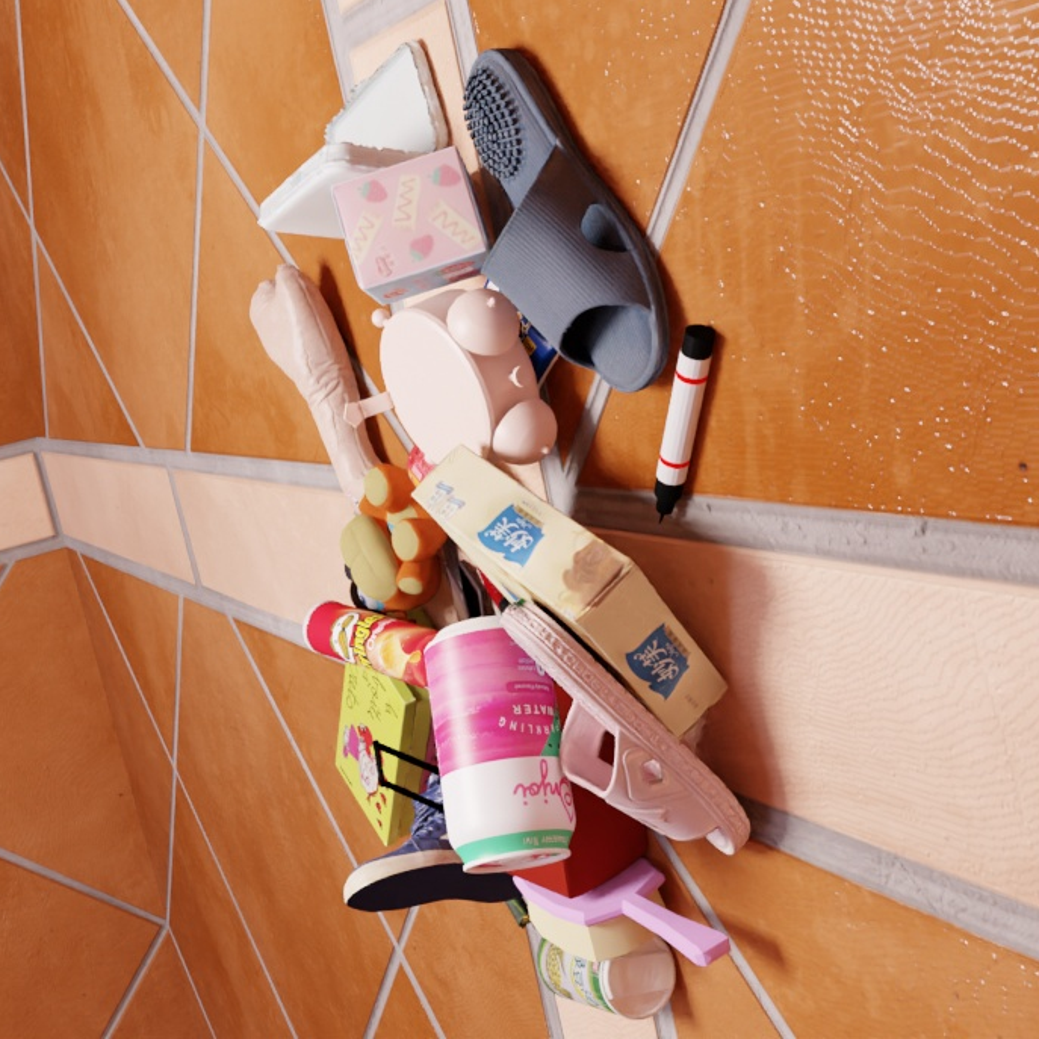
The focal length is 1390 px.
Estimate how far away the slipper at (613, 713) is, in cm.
90.4
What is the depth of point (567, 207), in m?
0.866
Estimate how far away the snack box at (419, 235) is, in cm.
99.5
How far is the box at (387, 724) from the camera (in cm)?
136.0
